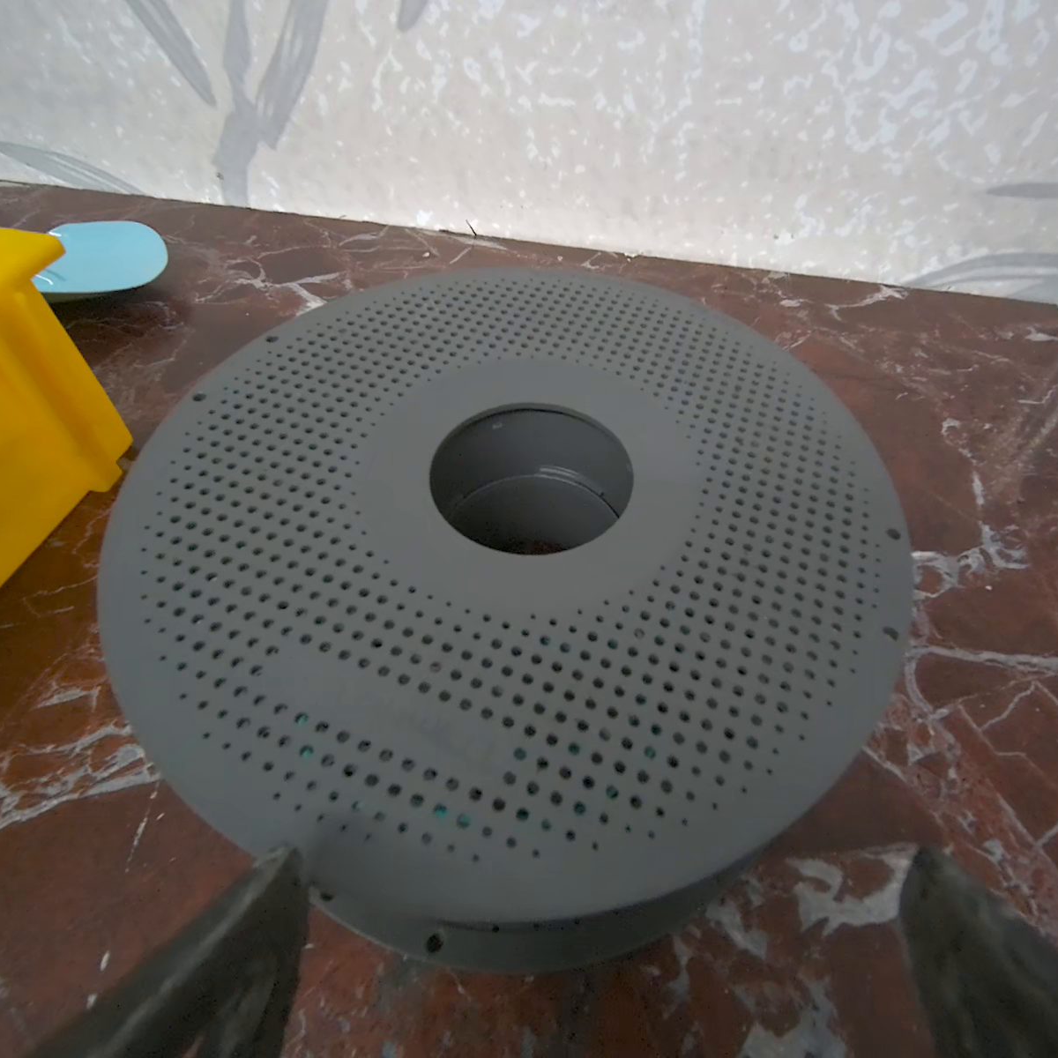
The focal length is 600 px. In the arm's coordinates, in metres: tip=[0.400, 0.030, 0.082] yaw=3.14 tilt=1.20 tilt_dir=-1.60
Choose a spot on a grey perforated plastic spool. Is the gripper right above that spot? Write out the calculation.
Grey perforated plastic spool: at (527, 740)
Going straight down, the gripper lands at: (586, 889)
Offset right in the picture ≈ -0.011 m
Offset up in the picture ≈ 0.025 m
Picture right, in the arm's axes = (cos(yaw), sin(yaw)) = (cos(3.14), sin(3.14)) = (-1.000, 0.002)
Picture up, in the arm's axes = (-sin(yaw), cos(yaw)) = (-0.002, -1.000)
Move = offset right * picture right + offset up * picture up = -0.011 * (-1.000, 0.002) + 0.025 * (-0.002, -1.000) = (0.011, -0.025) m
Target = tip + move = (0.400, 0.030) + (0.011, -0.025) = (0.411, 0.005) m
Length of the move = sqrt(0.011^2 + (-0.025)^2) = 0.027 m
Lined up (within 0.02 m)? 0.027 >= 0.02, so no
